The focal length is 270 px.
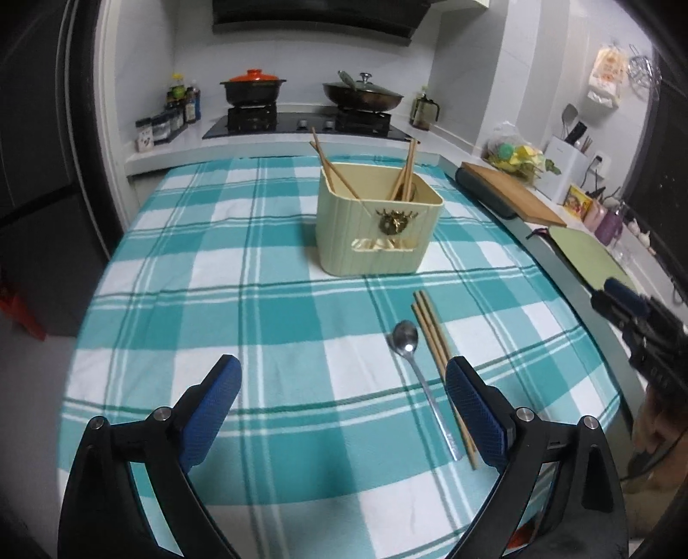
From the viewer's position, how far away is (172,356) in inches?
9.92

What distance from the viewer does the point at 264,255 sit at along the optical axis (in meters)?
0.390

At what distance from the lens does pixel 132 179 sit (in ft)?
1.905

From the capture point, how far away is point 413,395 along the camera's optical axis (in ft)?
0.863

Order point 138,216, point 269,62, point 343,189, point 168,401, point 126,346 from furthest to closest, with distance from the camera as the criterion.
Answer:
point 269,62, point 138,216, point 343,189, point 126,346, point 168,401

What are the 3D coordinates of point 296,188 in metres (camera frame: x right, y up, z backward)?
(-0.102, 0.214, -0.559)

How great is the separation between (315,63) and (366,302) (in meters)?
1.185

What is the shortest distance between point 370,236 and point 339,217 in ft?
0.160

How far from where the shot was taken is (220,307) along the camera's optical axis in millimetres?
313

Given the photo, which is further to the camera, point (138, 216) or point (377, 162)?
point (377, 162)

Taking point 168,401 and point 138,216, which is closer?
point 168,401

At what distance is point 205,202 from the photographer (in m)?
0.488

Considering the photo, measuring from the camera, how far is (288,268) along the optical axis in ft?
1.241

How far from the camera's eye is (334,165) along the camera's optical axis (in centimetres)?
37.9

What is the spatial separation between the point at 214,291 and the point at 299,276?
0.397 ft

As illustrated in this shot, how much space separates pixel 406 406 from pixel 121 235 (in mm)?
907

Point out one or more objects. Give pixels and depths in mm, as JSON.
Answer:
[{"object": "metal spoon", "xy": [419, 374], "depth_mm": 283}, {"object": "cream utensil holder", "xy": [378, 219], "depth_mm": 319}, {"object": "teal checked tablecloth", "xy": [214, 279], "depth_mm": 344}]

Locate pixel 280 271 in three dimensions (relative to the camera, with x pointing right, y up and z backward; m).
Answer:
(-0.087, 0.018, -0.371)
